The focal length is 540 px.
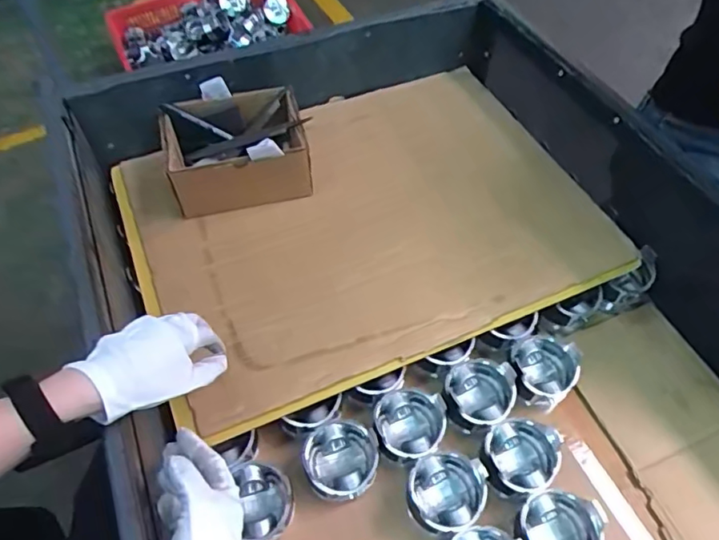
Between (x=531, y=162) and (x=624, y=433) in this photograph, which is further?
(x=531, y=162)

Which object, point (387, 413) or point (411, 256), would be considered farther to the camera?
point (411, 256)

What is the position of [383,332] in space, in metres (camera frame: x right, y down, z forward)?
(0.030, 0.079, 0.690)

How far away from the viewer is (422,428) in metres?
0.693

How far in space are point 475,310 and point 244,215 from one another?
358 millimetres

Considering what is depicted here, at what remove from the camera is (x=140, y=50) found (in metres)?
1.735

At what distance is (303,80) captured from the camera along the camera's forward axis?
0.889 meters

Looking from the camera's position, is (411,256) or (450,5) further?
(450,5)

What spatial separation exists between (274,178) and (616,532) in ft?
2.071

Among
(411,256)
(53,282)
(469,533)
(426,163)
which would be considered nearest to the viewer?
(469,533)

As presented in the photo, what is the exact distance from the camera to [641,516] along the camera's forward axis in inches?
26.03

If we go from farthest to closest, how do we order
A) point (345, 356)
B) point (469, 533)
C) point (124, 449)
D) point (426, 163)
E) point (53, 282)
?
1. point (53, 282)
2. point (426, 163)
3. point (345, 356)
4. point (469, 533)
5. point (124, 449)

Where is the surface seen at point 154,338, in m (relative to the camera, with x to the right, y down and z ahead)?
(-0.195, 0.065, 0.513)

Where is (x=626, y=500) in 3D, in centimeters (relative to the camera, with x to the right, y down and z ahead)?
(32.8, 28.3, 66.5)

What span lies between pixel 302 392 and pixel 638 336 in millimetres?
502

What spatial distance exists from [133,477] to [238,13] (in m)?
1.634

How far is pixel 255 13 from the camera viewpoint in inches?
67.89

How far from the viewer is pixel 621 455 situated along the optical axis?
0.693m

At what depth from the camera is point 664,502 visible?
0.663 metres

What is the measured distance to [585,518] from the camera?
2.022 feet

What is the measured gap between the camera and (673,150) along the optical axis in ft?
2.528

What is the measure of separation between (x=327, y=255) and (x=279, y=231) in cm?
8.2

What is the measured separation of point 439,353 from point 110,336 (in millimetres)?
396
